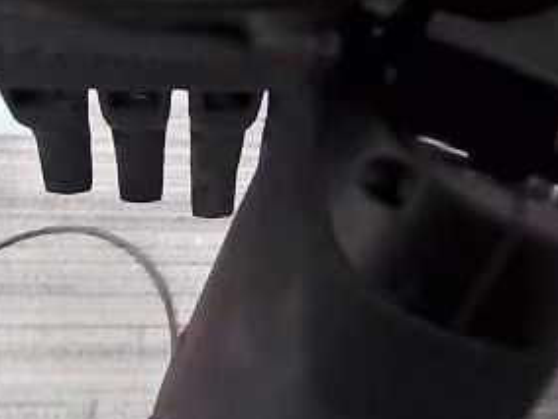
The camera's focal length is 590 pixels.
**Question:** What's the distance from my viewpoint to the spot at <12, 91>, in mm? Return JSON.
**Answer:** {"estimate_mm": 95}

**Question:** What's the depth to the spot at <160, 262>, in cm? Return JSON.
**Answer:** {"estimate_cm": 57.1}

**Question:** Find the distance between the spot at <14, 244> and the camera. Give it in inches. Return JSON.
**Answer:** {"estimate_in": 21.4}

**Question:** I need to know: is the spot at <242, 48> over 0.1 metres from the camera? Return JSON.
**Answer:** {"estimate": false}

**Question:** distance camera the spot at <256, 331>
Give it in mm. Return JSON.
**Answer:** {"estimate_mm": 79}

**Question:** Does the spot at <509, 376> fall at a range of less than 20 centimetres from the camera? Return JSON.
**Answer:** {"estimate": true}

